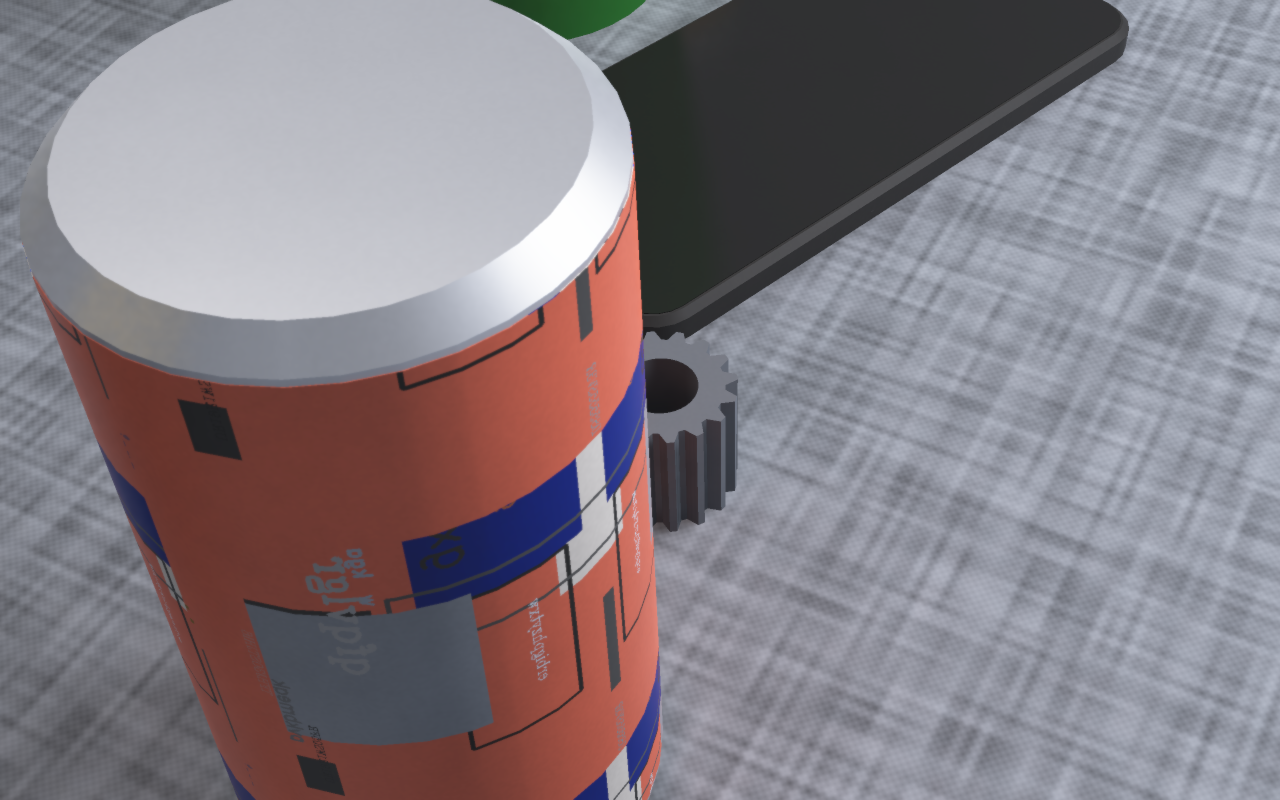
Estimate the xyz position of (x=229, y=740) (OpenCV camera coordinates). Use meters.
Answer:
(-0.054, 0.045, 0.230)

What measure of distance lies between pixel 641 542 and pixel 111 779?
0.105 m

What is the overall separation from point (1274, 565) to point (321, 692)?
169 mm

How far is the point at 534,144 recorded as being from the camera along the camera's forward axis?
0.601 ft

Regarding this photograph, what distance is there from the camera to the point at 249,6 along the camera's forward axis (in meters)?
0.203

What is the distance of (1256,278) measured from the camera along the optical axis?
13.45 inches

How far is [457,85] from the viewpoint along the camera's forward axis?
0.626ft

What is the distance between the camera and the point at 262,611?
19.6 cm

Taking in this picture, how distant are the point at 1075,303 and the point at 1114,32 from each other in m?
0.081

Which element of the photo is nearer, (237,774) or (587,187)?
(587,187)

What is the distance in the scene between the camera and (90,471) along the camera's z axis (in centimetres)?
31.8

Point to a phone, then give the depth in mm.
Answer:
[823, 125], 367 mm

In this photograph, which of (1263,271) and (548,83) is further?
(1263,271)

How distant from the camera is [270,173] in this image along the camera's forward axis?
0.181m

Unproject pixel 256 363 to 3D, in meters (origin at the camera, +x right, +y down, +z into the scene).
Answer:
(-0.037, -0.003, 0.166)

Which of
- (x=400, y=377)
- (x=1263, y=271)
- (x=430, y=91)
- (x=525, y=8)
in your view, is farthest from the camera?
(x=525, y=8)

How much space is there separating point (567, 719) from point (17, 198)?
212 mm

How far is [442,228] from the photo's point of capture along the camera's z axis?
0.572 feet
